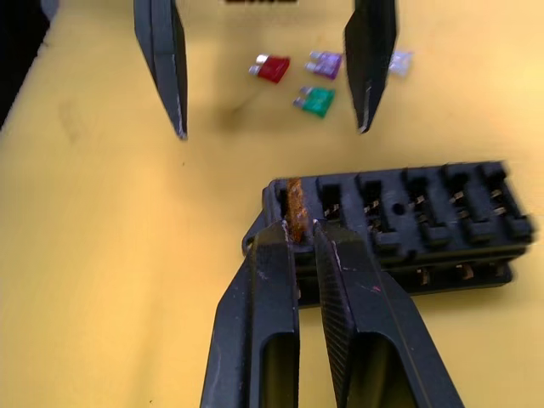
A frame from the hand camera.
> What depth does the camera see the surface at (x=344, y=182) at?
Approximately 4.8 inches.
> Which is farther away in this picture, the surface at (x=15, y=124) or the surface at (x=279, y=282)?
The surface at (x=15, y=124).
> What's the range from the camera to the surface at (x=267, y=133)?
Approximately 6.5 inches.
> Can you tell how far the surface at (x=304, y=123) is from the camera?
Approximately 6.7 inches.
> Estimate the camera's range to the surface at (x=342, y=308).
Approximately 2.5 inches.
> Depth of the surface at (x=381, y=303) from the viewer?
Approximately 2.5 inches.
